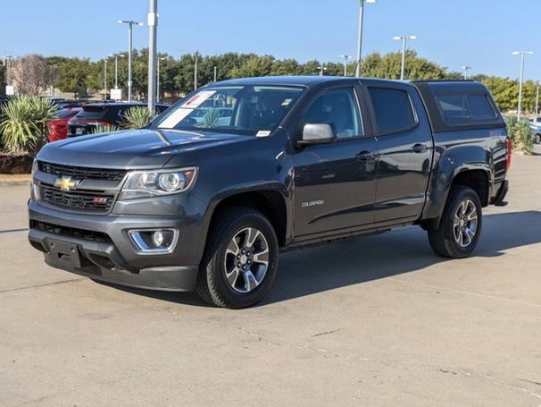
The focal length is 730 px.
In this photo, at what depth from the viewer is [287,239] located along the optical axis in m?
6.57

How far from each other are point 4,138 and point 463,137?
1179 cm

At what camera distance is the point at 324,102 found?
7.01 m

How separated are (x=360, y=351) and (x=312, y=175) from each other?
6.40ft

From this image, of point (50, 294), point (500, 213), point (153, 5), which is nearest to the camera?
point (50, 294)

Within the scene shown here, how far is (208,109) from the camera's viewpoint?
7297 mm

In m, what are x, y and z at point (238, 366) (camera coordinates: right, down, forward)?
(-0.21, 1.08, 4.84)

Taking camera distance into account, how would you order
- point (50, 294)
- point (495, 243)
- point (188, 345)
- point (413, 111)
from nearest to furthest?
point (188, 345) < point (50, 294) < point (413, 111) < point (495, 243)

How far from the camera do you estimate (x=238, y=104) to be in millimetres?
7074

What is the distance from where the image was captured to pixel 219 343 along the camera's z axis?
528 centimetres

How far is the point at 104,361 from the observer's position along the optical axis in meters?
4.83

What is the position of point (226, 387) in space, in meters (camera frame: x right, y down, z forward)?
(-0.27, 1.13, 4.46)

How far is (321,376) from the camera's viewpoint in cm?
470

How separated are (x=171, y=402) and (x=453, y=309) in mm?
3114

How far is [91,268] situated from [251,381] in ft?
6.42

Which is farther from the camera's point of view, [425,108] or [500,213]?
[500,213]

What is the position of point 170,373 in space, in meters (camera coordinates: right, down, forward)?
(-0.64, 1.09, 4.67)

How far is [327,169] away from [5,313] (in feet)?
10.0

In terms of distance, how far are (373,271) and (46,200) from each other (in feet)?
11.6

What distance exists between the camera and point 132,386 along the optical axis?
14.5ft

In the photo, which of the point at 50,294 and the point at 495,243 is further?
the point at 495,243

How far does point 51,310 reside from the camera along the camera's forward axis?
594 centimetres

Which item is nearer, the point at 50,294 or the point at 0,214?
the point at 50,294
